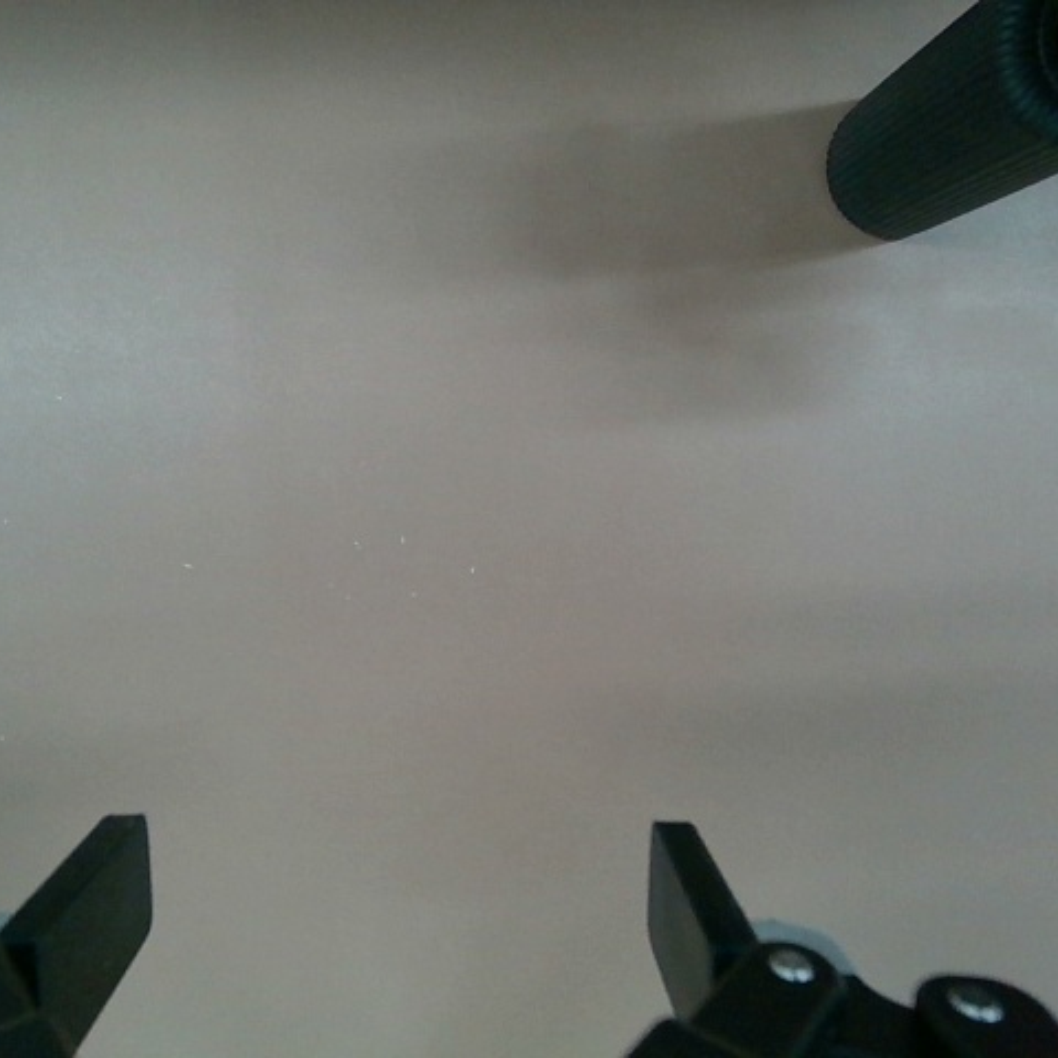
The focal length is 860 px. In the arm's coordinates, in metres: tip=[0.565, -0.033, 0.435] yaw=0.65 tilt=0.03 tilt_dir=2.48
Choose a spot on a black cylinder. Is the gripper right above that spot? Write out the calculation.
Black cylinder: at (1003, 100)
Where the gripper would land: (447, 563)
Error right in the image ≈ 0.267 m
Error up in the image ≈ 0.238 m
Image right, in the arm's axes = (cos(yaw), sin(yaw)) = (cos(0.65), sin(0.65)) = (0.796, 0.605)
Image up, in the arm's axes = (-sin(yaw), cos(yaw)) = (-0.605, 0.796)
Move = error right × image right + error up × image up = 0.267 × (0.796, 0.605) + 0.238 × (-0.605, 0.796) = (0.069, 0.351) m
Goal = tip + move = (0.565, -0.033) + (0.069, 0.351) = (0.634, 0.318) m
Length of the move = √(0.069² + 0.351²) = 0.358 m
Lined up (within 0.02 m)? 0.358 ≥ 0.02, so no
